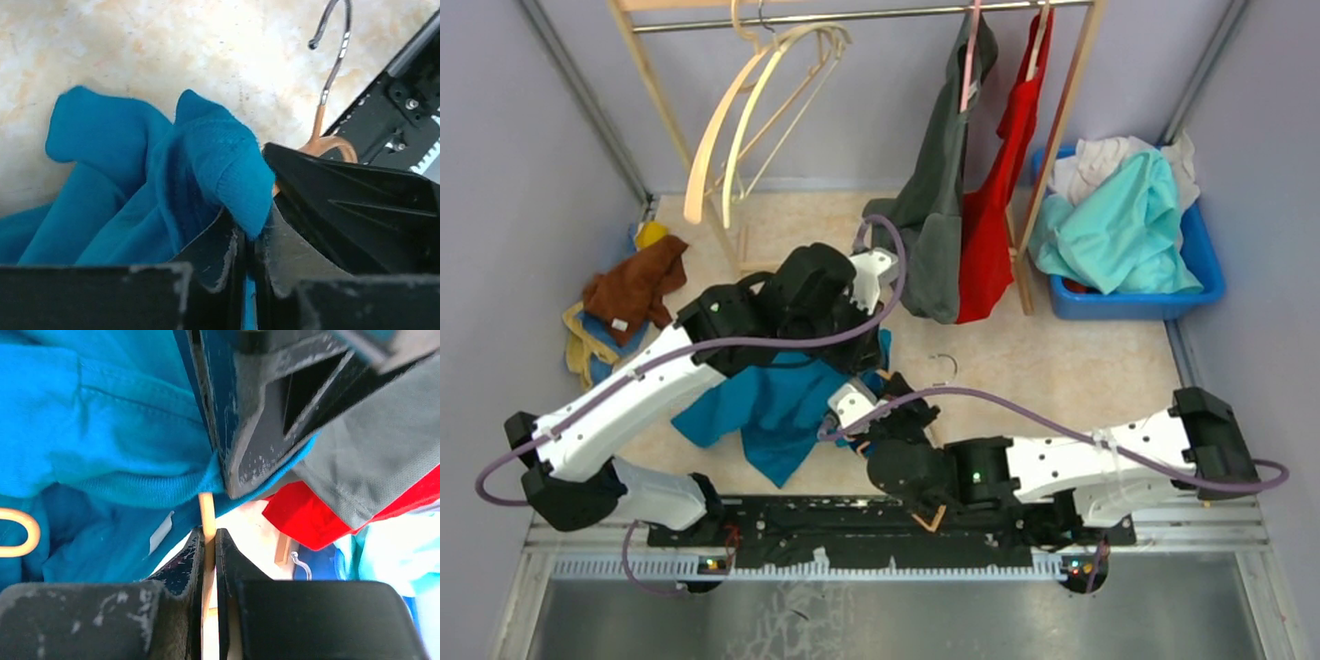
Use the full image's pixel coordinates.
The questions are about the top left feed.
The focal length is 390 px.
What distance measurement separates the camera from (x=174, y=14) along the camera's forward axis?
0.394m

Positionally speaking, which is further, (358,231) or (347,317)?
(358,231)

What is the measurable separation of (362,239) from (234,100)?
285 mm

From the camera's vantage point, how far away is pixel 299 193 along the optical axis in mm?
166

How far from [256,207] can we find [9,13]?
0.355 metres

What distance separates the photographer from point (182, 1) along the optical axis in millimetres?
393

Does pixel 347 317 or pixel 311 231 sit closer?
pixel 347 317

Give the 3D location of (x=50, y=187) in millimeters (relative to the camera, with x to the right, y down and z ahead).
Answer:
(-164, 22, 396)

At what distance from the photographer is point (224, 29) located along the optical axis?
15.98 inches

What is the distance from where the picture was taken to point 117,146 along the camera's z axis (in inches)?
14.54

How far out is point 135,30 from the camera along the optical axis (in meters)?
0.388

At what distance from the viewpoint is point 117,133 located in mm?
371

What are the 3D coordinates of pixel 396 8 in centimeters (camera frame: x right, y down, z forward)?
(20.9, -18.6, 44.3)

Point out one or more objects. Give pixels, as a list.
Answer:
- hanger (314, 145)
- t-shirt (164, 179)

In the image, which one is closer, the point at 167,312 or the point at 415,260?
the point at 167,312

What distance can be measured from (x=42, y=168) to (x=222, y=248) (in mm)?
346

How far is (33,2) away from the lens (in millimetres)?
367

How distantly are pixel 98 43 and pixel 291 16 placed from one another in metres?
0.203
